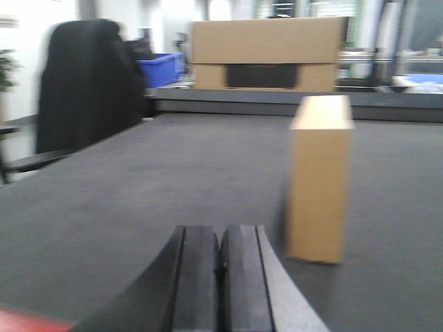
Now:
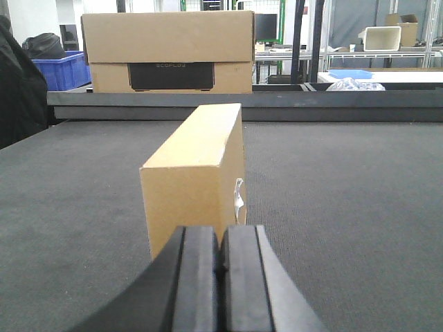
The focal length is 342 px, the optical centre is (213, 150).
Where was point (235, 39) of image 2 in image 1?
[322, 43]
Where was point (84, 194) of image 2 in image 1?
[203, 165]
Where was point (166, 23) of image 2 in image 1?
[260, 29]
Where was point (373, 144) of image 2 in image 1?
out of view
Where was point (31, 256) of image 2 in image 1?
[180, 201]
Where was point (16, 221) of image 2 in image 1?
[160, 179]
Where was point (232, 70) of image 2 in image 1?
[317, 71]
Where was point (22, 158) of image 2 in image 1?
[144, 138]
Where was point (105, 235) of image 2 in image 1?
[228, 192]
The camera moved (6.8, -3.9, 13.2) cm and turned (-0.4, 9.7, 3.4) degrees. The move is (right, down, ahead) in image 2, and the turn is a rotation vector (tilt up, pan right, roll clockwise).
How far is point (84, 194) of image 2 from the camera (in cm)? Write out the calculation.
In image 1: (203, 165)
Lens distortion: small
Without the rotation = (203, 165) rotated by (0.4, -9.7, -3.4) degrees = (145, 165)
Parallax in x = 145 - 84 = 61 px
Pixels from centre = 145 - 213 = -68 px
Depth = (focal length × move right - pixels from centre × move ahead) / parallax = (342 × 6.8 - (-68) × 13.2) / 61 = (2325.6 - (-897.6)) / 61 = 3223.2 / 61 = 52.8 cm
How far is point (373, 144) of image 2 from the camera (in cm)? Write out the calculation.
In image 1: out of view, so can't triangulate
Estimated depth ≈ 74.1 cm
